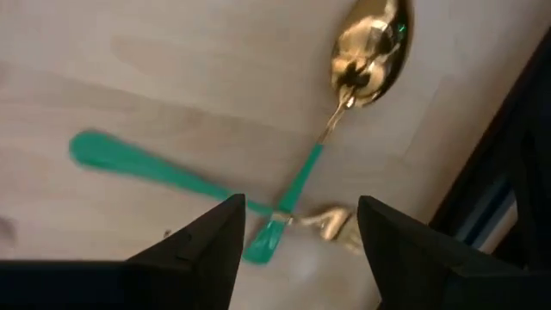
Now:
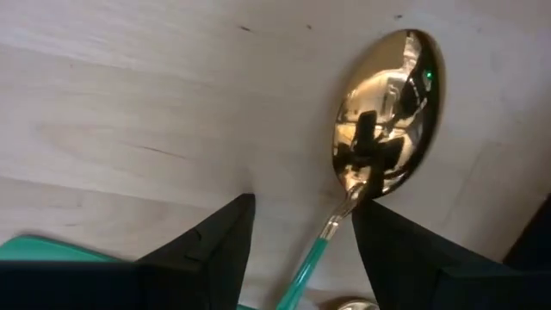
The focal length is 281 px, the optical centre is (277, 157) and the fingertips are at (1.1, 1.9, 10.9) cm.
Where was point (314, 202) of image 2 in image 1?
[311, 117]
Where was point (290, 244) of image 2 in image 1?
[292, 153]
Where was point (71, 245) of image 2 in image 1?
[122, 143]
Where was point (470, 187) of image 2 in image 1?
[431, 111]
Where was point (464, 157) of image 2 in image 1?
[427, 88]
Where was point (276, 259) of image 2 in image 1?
[280, 168]
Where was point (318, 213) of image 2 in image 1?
[315, 127]
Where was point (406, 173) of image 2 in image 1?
[379, 93]
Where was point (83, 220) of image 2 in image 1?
[134, 122]
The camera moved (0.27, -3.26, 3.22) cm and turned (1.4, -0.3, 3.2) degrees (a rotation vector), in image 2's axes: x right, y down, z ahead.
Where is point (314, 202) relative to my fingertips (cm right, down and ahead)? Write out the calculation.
In image 1: (311, 117)
Lens distortion: small
Without the rotation = (311, 117) rotated by (-1.4, 0.3, -3.2) degrees = (310, 122)
Disparity in y = 122 − 202 = -80 px
Pixels from centre = 122 − 157 = -35 px
Depth = (focal length × move down − pixels from centre × move ahead) ÷ disparity = (281 × (-3.26) − (-35) × 3.22) ÷ (-80) = (-916.06 − (-112.7)) ÷ (-80) = -803.36 ÷ (-80) = 10.0 cm
Right of the camera = (x − centre x) × depth ÷ focal length = (314 − 277) × 10.0 ÷ 281 = 1.3 cm
Down from the camera = (y − centre y) × depth ÷ focal length = (202 − 157) × 10.0 ÷ 281 = 1.6 cm
From the fingertips = (right, down, depth) − fingertips = (1.3, 1.6, 10.0) − (1.1, 1.9, 10.9) = (0.2, -0.3, -0.9) cm
Between the fingers? yes
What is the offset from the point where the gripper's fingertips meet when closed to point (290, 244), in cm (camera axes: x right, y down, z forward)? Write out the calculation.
In image 1: (292, 153)
Lens distortion: small
Without the rotation = (292, 153) rotated by (-1.4, 0.3, -3.2) degrees = (293, 159)
Disparity in y = 159 − 244 = -85 px
Pixels from centre = 159 − 157 = 2 px
Depth = (focal length × move down − pixels from centre × move ahead) ÷ disparity = (281 × (-3.26) − 2 × 3.22) ÷ (-85) = (-916.06 − 6.44) ÷ (-85) = -922.5 ÷ (-85) = 10.9 cm
Right of the camera = (x − centre x) × depth ÷ focal length = (290 − 277) × 10.9 ÷ 281 = 0.5 cm
Down from the camera = (y − centre y) × depth ÷ focal length = (244 − 157) × 10.9 ÷ 281 = 3.4 cm
From the fingertips = (right, down, depth) − fingertips = (0.5, 3.4, 10.9) − (1.1, 1.9, 10.9) = (-0.6, 1.5, 0.0) cm
Between the fingers? maybe
